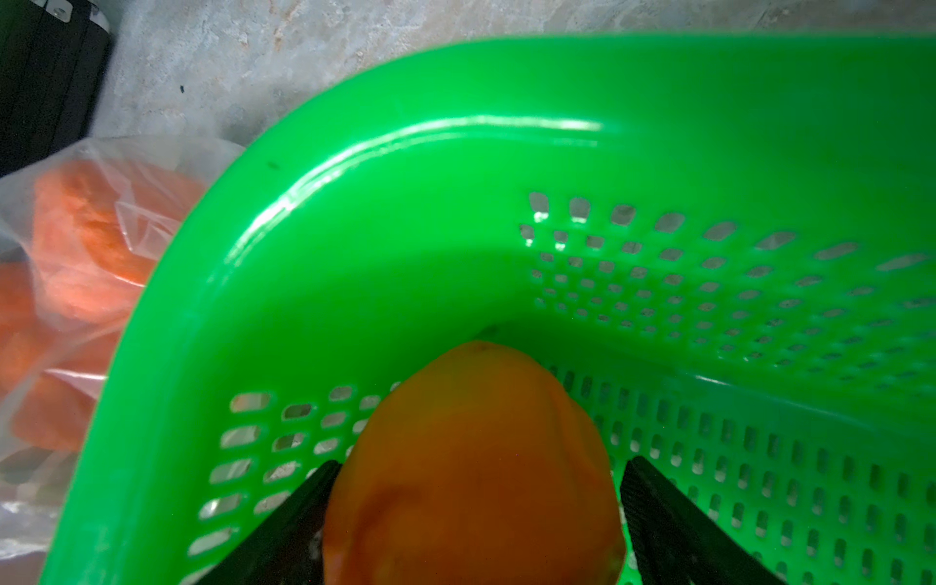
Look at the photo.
Q1. Tell me whether the green basket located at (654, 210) sits left of the fingers. Reply YES or NO.
A1. NO

Q2. depth from camera for the green basket
Use inches. Answer in a sentence.
A2. From where the picture was taken, the green basket is about 2.3 in away.

Q3. From the end effector's own viewpoint, up or down to point at the green basket? Answer in a sentence.
A3. To aim directly at the green basket, the end effector must shift, in its own camera frame, up.

